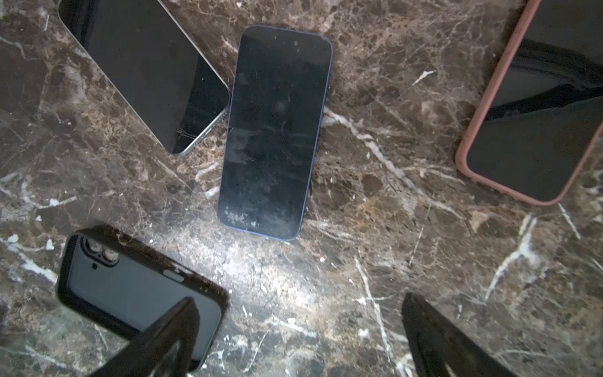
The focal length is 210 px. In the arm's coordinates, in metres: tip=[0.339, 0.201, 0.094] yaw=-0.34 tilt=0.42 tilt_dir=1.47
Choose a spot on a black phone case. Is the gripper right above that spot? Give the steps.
Black phone case: at (124, 293)
Where the gripper would land: (309, 245)
Offset right in the image: about -0.170 m
Offset up in the image: about -0.046 m
Image right, in the arm's axes = (cos(yaw), sin(yaw)) = (cos(-0.34), sin(-0.34)) = (0.943, -0.333)
Image up, in the arm's axes = (-sin(yaw), cos(yaw)) = (0.333, 0.943)
Move = offset right * image right + offset up * image up = -0.170 * (0.943, -0.333) + (-0.046) * (0.333, 0.943) = (-0.176, 0.013) m
Target = tip + move = (0.339, 0.201) + (-0.176, 0.013) = (0.163, 0.214) m
Distance to move = sqrt((-0.176)^2 + 0.013^2) = 0.176 m
Lined up (within 0.02 m)? 0.176 >= 0.02, so no
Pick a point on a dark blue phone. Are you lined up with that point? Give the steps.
Dark blue phone: at (283, 63)
Where the gripper would land: (309, 245)
Offset right in the image: about -0.018 m
Offset up in the image: about 0.132 m
Image right, in the arm's axes = (cos(yaw), sin(yaw)) = (cos(-0.34), sin(-0.34)) = (0.943, -0.333)
Image up, in the arm's axes = (-sin(yaw), cos(yaw)) = (0.333, 0.943)
Move = offset right * image right + offset up * image up = -0.018 * (0.943, -0.333) + 0.132 * (0.333, 0.943) = (0.027, 0.130) m
Target = tip + move = (0.339, 0.201) + (0.027, 0.130) = (0.366, 0.331) m
Distance to move = sqrt(0.027^2 + 0.130^2) = 0.133 m
Lined up (within 0.02 m)? 0.133 >= 0.02, so no
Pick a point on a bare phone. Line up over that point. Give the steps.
Bare phone: at (130, 35)
Where the gripper would land: (309, 245)
Offset right in the image: about -0.139 m
Offset up in the image: about 0.158 m
Image right, in the arm's axes = (cos(yaw), sin(yaw)) = (cos(-0.34), sin(-0.34)) = (0.943, -0.333)
Image up, in the arm's axes = (-sin(yaw), cos(yaw)) = (0.333, 0.943)
Move = offset right * image right + offset up * image up = -0.139 * (0.943, -0.333) + 0.158 * (0.333, 0.943) = (-0.078, 0.195) m
Target = tip + move = (0.339, 0.201) + (-0.078, 0.195) = (0.261, 0.396) m
Distance to move = sqrt((-0.078)^2 + 0.195^2) = 0.210 m
Lined up already (within 0.02 m)? 0.210 >= 0.02, so no
